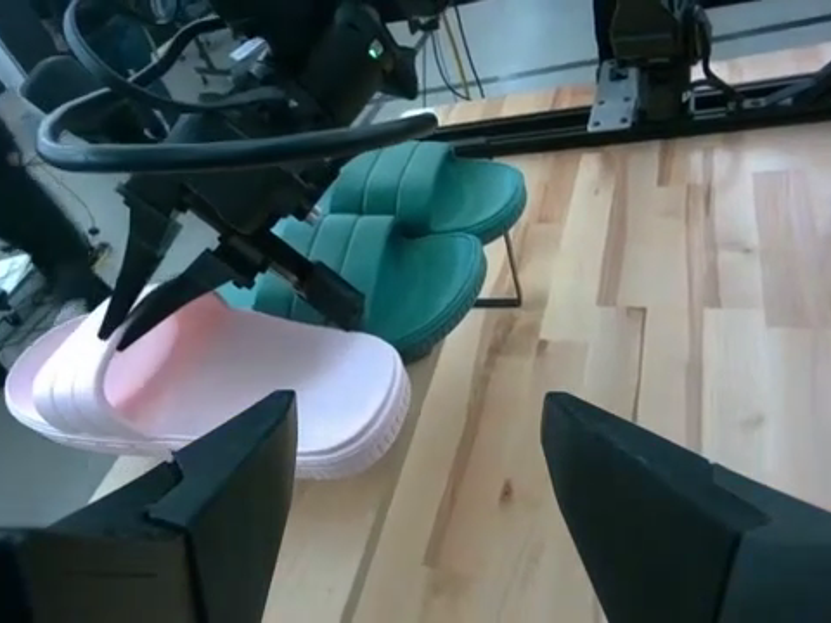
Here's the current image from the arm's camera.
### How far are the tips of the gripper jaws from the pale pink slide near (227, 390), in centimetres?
My estimate: 23.2 cm.

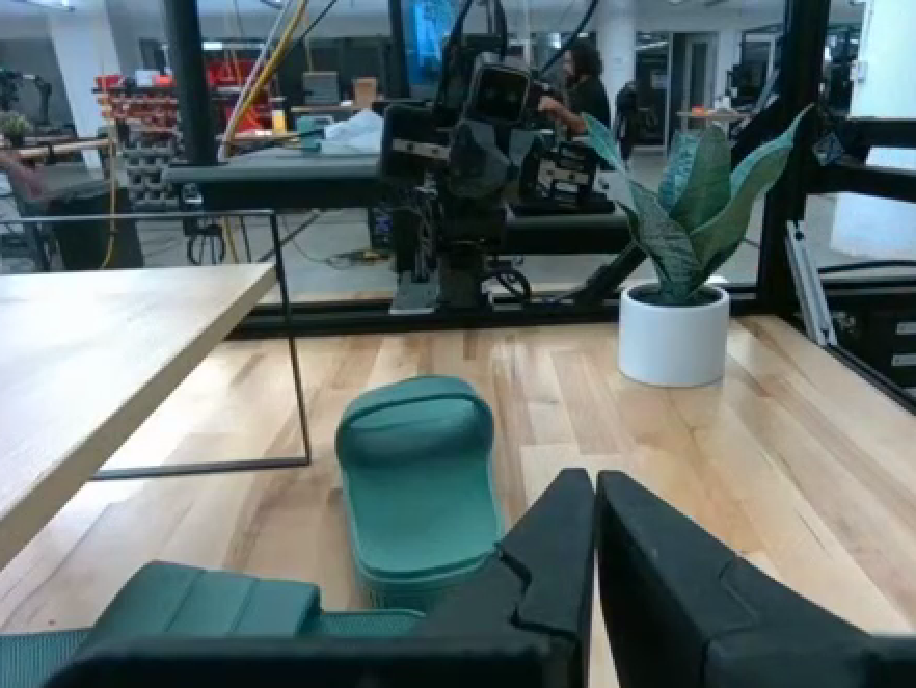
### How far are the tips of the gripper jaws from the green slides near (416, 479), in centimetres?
My estimate: 29.3 cm.

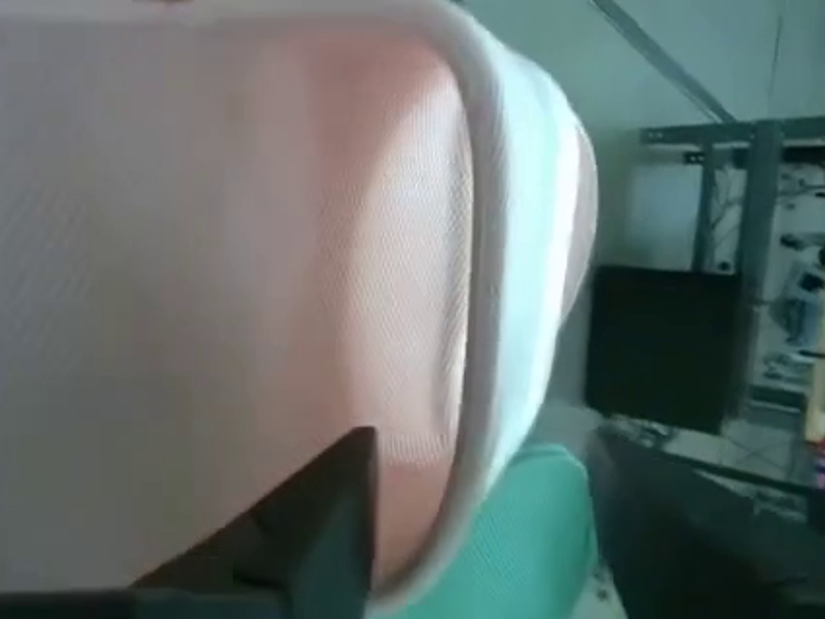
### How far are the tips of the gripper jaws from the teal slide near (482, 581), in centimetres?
My estimate: 8.8 cm.

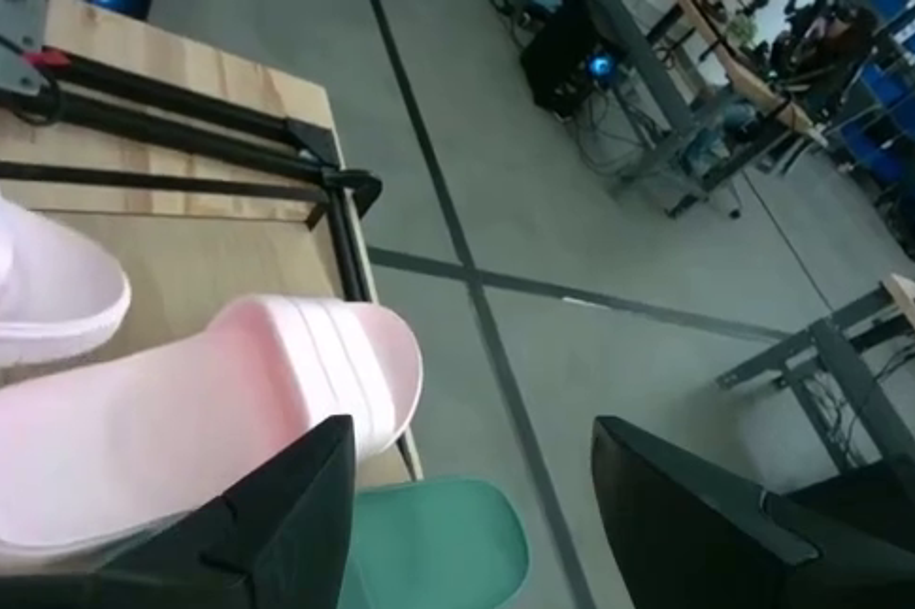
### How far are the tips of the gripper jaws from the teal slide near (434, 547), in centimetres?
My estimate: 23.9 cm.

